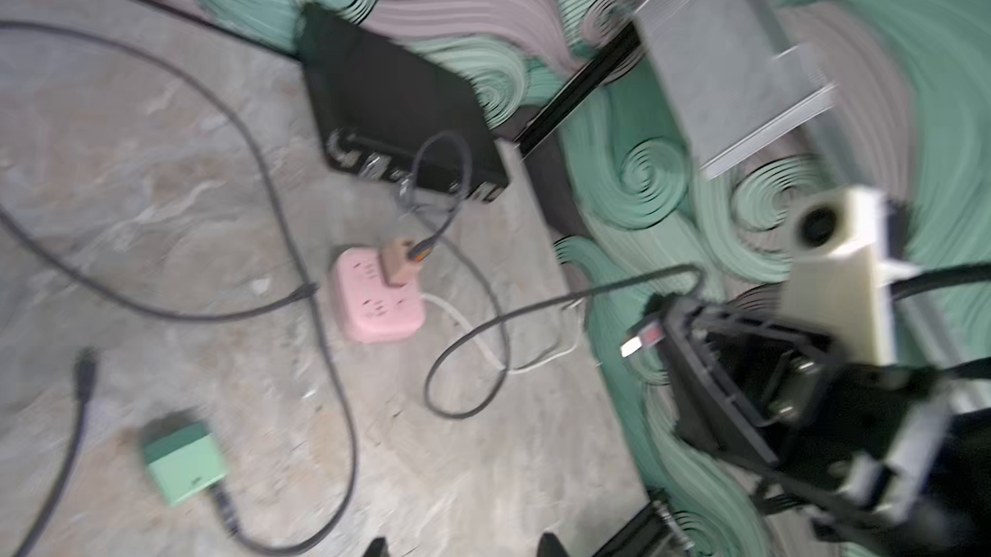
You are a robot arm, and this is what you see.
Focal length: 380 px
Query: If a robot asked for the leftmost of the pink power strip and the green charger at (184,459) picked the pink power strip, did it make a mistake?
a: yes b: no
Result: a
Query: If you scatter-plot the objects' pixel coordinates on matplotlib's default y-up axes without inverting them, which of the pink power strip or the green charger is plotted lower?
a: the green charger b: the pink power strip
Result: b
Query: Suppose the robot spins its wrist half a turn around the camera's viewing axis. Would the green charger then appear right or left of the pink power strip?
a: right b: left
Result: a
Query: Suppose a cable pulls the green charger and the pink power strip toward the lens at the same speed. Does the green charger arrive first?
a: no b: yes
Result: b
